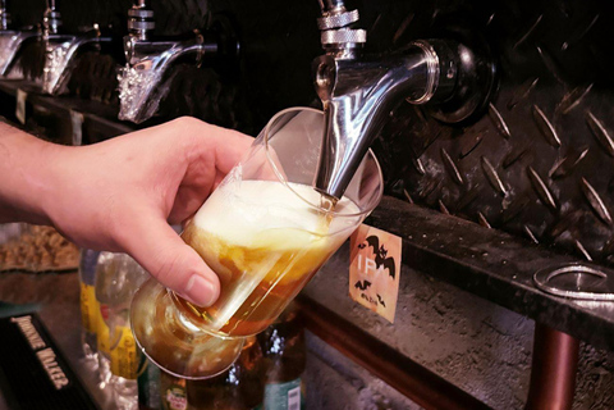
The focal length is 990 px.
Measured across, the glass mug comes to 6.4 cm.
Lengthwise, the sticker at pixel (375, 269) comes in at around 5.3 cm.
The sticker at pixel (375, 269) lies at a distance from the tap nozzle at pixel (384, 90) of about 13.1 cm.
The width of the sticker at pixel (375, 269) is 3.0 cm.
Between the sticker at pixel (375, 269) and the tap nozzle at pixel (384, 90), the nearer to the camera turns out to be the tap nozzle.
From the lens, the glass mug is about 47.4 cm away.
